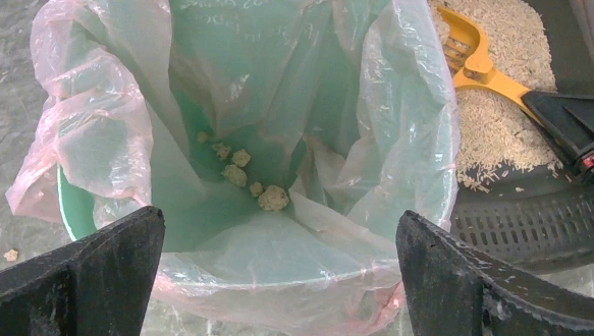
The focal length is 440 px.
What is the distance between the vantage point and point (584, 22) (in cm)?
49.2

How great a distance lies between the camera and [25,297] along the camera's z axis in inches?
2.95

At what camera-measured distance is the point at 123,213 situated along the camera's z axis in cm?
24.3

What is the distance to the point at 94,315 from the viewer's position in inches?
3.89

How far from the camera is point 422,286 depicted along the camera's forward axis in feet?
0.391

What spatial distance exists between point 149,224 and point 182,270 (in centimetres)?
8.8

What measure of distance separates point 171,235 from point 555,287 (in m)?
0.230

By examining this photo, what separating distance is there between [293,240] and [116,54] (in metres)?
0.155

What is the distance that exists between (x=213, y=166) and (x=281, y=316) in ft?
0.846

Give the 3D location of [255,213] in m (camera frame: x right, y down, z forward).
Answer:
(-0.042, 0.045, 0.443)

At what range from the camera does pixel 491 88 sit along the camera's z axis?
18.14 inches

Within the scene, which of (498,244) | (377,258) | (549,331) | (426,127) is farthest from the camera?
(498,244)

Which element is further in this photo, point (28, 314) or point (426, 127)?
point (426, 127)

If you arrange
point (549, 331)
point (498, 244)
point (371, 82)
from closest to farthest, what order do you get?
point (549, 331)
point (371, 82)
point (498, 244)

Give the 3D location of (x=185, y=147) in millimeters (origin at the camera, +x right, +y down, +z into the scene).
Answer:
(-88, -17, 349)

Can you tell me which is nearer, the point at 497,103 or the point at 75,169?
the point at 75,169

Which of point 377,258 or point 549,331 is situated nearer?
point 549,331

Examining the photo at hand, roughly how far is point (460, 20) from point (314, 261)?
0.378 metres

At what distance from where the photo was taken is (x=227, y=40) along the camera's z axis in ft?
1.119

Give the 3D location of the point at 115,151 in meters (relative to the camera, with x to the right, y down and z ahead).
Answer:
(-0.102, -0.009, 0.246)

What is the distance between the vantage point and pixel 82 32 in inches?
9.52

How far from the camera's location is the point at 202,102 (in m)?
0.402

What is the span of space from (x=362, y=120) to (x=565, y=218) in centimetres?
24.4
